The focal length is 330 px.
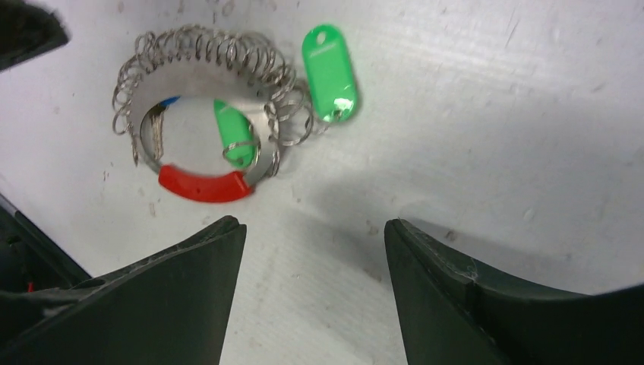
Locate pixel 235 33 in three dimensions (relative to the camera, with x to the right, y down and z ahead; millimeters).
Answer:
(-48, -84, 187)

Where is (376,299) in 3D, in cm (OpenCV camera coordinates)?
(3.0, 6.1, 17.2)

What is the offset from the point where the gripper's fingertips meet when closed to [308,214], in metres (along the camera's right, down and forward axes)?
(-0.003, 0.000, 0.034)

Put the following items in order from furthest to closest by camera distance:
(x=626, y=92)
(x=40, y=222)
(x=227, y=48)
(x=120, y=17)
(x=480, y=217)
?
(x=40, y=222), (x=120, y=17), (x=227, y=48), (x=480, y=217), (x=626, y=92)

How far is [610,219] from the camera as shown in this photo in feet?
0.40

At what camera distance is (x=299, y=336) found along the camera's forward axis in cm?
20.1

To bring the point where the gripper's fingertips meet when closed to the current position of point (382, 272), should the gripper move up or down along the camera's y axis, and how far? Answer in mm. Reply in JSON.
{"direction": "down", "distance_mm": 28}

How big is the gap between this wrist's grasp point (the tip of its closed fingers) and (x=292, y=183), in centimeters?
4.1

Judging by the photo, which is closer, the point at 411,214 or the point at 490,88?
the point at 490,88

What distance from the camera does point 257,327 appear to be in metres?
0.22

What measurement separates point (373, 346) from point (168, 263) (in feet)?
0.43

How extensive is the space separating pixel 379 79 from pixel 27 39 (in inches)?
5.19

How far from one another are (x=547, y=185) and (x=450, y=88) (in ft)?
0.18

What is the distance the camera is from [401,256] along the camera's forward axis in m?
0.12

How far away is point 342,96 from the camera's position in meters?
0.16

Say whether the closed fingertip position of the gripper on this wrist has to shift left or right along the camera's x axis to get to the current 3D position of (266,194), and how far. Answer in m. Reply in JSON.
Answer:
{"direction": "left", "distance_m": 0.028}

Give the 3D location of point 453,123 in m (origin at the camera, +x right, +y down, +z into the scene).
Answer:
(0.058, -0.025, 0.141)

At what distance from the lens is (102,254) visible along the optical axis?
0.961 feet

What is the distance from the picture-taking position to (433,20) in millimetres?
138

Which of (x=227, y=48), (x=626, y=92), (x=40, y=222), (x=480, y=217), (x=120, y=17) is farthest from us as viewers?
(x=40, y=222)

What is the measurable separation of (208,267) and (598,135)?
0.14 metres

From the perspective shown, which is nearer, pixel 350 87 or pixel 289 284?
pixel 350 87

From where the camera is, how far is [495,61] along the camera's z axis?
13.0 cm

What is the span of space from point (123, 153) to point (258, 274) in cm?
14.7

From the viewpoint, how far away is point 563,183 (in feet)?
0.41

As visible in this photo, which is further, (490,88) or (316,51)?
(316,51)

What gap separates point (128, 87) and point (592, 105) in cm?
27.1
